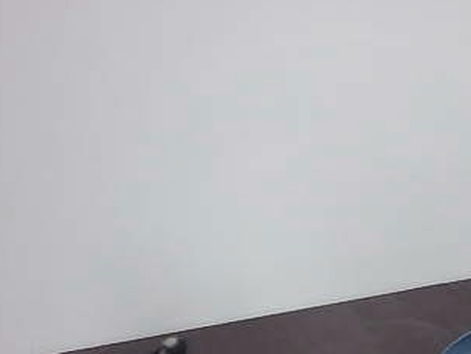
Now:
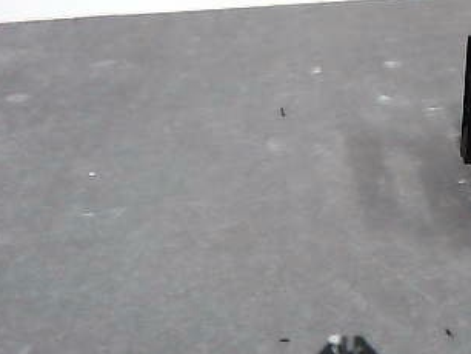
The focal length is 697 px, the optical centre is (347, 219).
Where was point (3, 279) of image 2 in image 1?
out of view
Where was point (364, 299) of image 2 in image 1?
out of view
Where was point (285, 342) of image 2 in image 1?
out of view
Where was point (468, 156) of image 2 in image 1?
out of view
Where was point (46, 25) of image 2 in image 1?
out of view
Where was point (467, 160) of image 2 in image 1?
out of view
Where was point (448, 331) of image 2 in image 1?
out of view
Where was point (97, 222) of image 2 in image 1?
out of view
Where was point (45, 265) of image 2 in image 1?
out of view
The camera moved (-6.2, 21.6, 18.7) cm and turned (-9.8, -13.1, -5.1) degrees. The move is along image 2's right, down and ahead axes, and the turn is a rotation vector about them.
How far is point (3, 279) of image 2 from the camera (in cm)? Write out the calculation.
Same point in image 1: out of view, so can't triangulate
Depth by eye ≈ 35.2 cm
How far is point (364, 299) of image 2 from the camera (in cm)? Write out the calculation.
Same point in image 1: out of view, so can't triangulate
Depth by eye ≈ 33.0 cm
